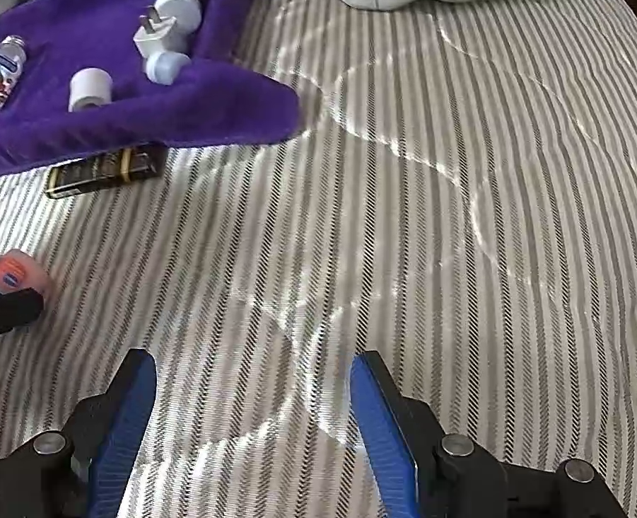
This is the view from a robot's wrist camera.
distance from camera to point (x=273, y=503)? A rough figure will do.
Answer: I'd say 15 cm.
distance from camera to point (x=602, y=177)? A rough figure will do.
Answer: I'd say 21 cm.
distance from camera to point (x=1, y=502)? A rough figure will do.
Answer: I'd say 5 cm.
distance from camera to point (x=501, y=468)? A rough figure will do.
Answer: I'd say 7 cm.
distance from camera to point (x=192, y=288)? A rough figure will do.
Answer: I'd say 20 cm.
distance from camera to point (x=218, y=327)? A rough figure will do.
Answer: I'd say 19 cm.
